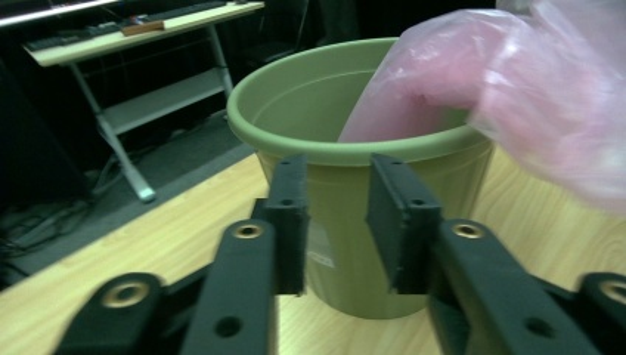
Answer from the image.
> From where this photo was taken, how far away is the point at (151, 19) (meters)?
The depth is 1.51 m.
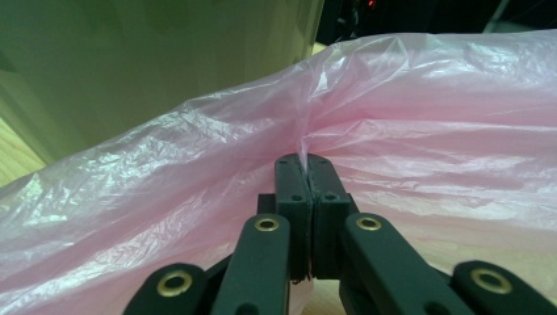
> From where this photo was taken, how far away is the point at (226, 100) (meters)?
The depth is 0.15 m.
